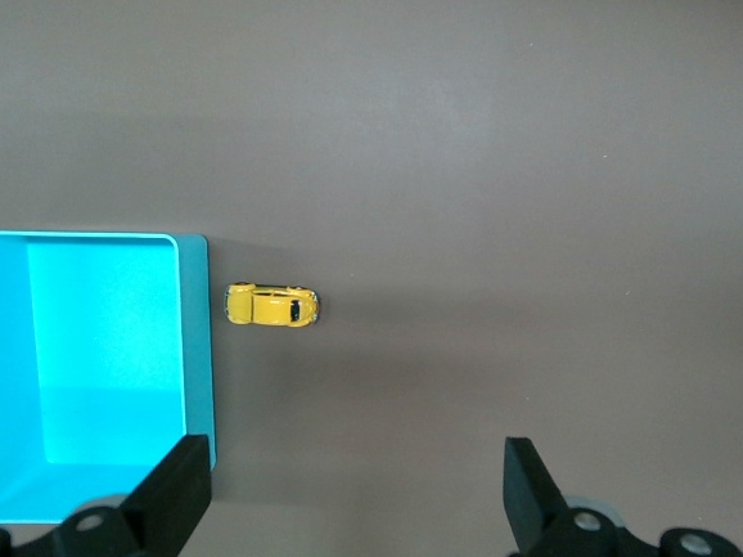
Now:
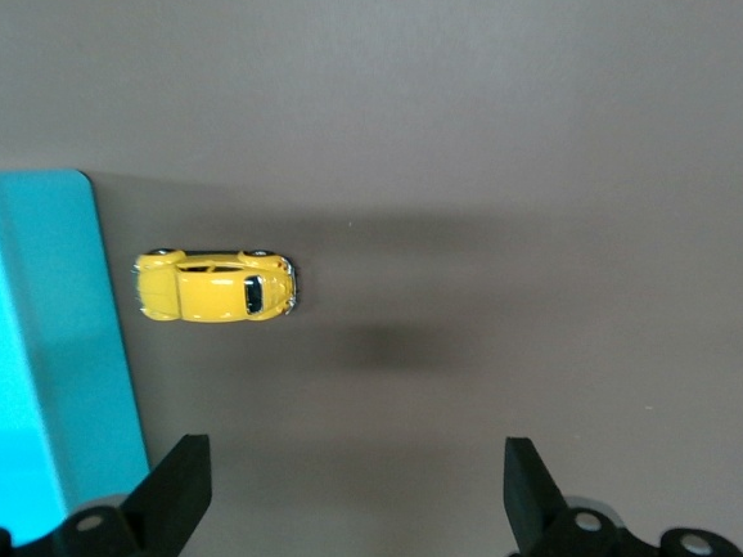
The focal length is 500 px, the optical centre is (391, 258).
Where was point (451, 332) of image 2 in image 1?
[406, 342]
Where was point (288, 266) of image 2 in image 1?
[315, 297]
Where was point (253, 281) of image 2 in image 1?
[295, 303]
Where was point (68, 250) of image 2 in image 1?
[199, 279]
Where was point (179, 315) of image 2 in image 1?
[250, 320]
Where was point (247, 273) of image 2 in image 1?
[292, 298]
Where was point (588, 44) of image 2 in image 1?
[484, 187]
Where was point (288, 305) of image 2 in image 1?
[313, 319]
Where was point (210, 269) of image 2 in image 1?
[271, 294]
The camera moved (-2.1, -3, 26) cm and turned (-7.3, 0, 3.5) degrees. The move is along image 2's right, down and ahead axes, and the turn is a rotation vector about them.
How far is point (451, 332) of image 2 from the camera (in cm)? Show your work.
In image 1: (406, 342)
Lens distortion: small
With the camera's turn undone = (406, 342) rotated by (7.3, 0, -3.5) degrees = (409, 277)
Disparity in y = 277 − 332 = -55 px
Pixels from centre = 277 − 258 = 19 px
Depth = (focal length × move down − pixels from centre × move ahead) / disparity = (500 × (-3) − 19 × 26) / (-55) = (-1500 − 494) / (-55) = -1994 / (-55) = 36.3 cm
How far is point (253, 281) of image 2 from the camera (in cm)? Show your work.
In image 1: (295, 303)
Lens distortion: small
With the camera's turn undone = (295, 303) rotated by (7.3, 0, -3.5) degrees = (296, 245)
Disparity in x = 296 − 253 = 43 px
Pixels from centre = 296 − 391 = -95 px
Depth = (focal length × move right − pixels from centre × move ahead) / disparity = (500 × (-2.1) − (-95) × 26) / 43 = (-1050 − (-2470)) / 43 = 1420 / 43 = 33.0 cm
